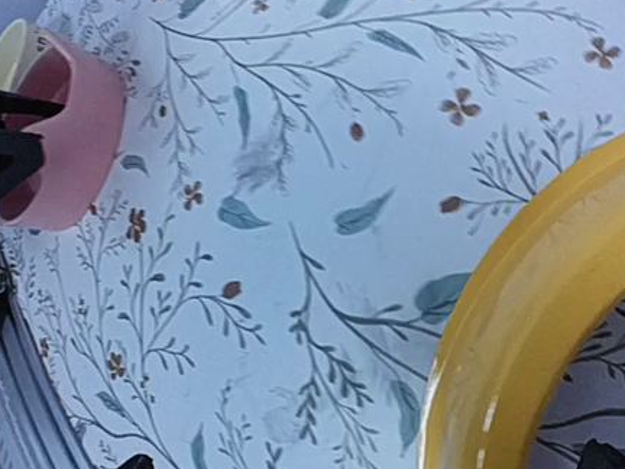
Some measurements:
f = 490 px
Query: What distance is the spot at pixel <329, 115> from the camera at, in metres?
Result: 0.197 m
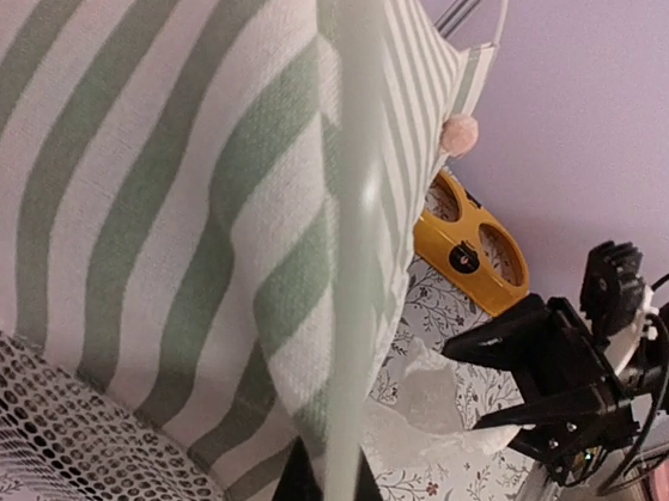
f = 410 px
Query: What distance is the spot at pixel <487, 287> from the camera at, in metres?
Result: 0.605 m
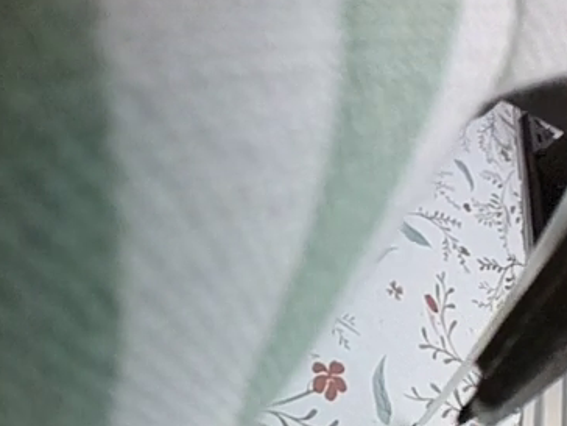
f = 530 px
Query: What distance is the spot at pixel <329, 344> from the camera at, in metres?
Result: 0.218 m
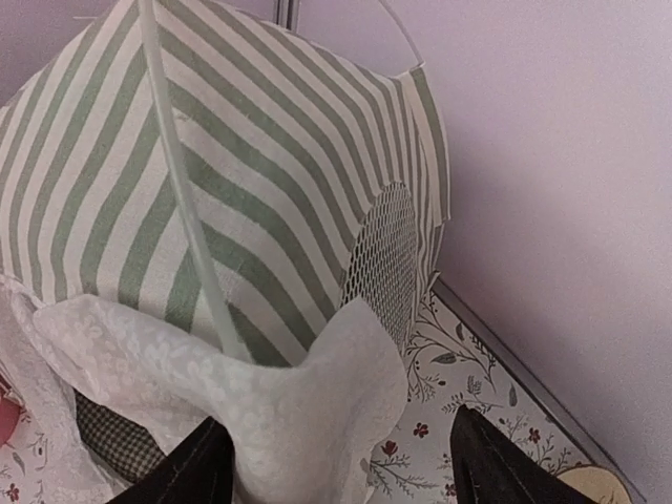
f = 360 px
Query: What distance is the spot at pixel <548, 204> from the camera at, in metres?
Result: 0.317 m
